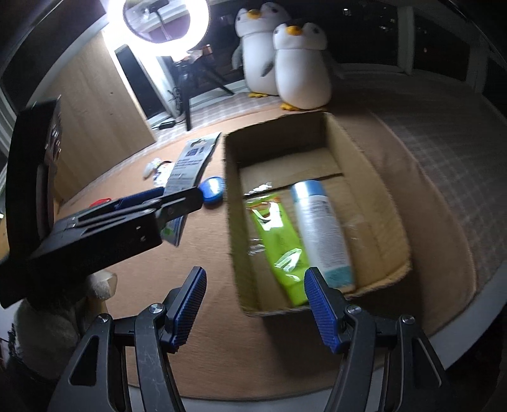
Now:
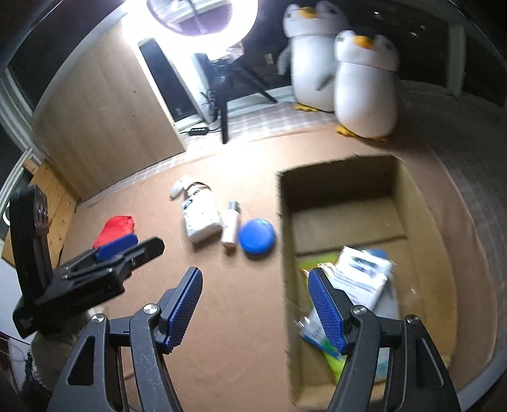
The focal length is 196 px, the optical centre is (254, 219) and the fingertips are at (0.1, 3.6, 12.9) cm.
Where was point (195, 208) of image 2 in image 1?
[163, 178]
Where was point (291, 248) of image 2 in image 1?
[239, 194]
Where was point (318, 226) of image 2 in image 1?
[263, 174]
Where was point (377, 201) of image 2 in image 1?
[314, 151]
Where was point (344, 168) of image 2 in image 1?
[279, 127]
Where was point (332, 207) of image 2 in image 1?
[274, 160]
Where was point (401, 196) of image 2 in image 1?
[334, 144]
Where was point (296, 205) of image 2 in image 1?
[244, 163]
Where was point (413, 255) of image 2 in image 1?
[351, 187]
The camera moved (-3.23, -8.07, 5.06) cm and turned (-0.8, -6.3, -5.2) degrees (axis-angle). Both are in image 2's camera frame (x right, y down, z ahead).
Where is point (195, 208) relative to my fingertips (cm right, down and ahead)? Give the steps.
Same point in image 1: (163, 178)
Lens distortion: too large to triangulate
Depth ≈ 29.7 cm
Right of the camera ≈ -9.1 cm
Down from the camera ≈ -1.7 cm
Offset = (right, down, depth) − fingertips = (-9.1, -1.7, 29.7) − (0.1, 3.6, 12.9) = (-9.2, -5.3, 16.8) cm
If I closed now, would that point be between the fingertips? no
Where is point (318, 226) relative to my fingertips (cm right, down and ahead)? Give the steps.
Same point in image 1: (263, 174)
Lens distortion: small
Corrected for the turn = (263, 174) rotated by (0.8, 6.3, 5.2) degrees = (289, 173)
Parallax in y = 173 − 226 = -53 px
Pixels from centre = 173 − 219 = -46 px
Depth = (focal length × move down − pixels from centre × move ahead) / parallax = (196 × (-8.07) − (-46) × 5.06) / (-53) = (-1581.72 − (-232.76)) / (-53) = -1348.96 / (-53) = 25.5 cm
Right of the camera ≈ 8.7 cm
Down from the camera ≈ 0.9 cm
Offset = (right, down, depth) − fingertips = (8.7, 0.9, 25.5) − (0.1, 3.6, 12.9) = (8.6, -2.7, 12.6) cm
If I closed now, would that point be between the fingertips? no
